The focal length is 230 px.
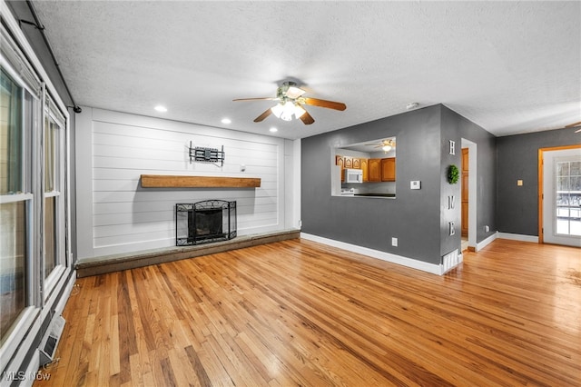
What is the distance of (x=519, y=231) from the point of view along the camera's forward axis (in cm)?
536

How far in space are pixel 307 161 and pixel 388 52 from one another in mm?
3680

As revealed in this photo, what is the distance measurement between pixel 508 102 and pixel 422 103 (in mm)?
1151

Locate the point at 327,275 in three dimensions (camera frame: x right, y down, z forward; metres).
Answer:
(0.52, 1.17, 3.33)

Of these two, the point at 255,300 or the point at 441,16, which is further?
the point at 255,300

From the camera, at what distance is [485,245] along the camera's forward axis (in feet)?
16.0

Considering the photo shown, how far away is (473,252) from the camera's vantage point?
4508 millimetres

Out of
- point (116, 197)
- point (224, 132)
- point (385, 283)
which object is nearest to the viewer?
point (385, 283)

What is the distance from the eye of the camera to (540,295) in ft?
8.86

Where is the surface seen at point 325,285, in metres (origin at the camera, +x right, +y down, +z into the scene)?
(0.45, 1.18, 3.00)

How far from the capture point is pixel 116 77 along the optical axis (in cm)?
258

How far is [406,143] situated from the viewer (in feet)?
12.3

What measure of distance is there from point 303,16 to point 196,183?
3395 mm

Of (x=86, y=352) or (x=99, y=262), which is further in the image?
(x=99, y=262)

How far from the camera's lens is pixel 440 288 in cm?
292

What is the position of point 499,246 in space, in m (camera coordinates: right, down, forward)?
(4.35, 1.10, 4.86)

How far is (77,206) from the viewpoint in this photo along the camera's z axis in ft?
11.3

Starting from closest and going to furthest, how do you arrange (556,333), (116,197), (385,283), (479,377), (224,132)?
(479,377)
(556,333)
(385,283)
(116,197)
(224,132)

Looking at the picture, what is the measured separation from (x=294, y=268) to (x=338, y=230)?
161 centimetres

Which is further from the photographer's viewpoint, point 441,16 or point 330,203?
point 330,203

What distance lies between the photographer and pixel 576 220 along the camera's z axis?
4.69m

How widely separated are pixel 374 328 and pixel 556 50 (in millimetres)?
2858

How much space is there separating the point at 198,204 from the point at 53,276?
2340mm
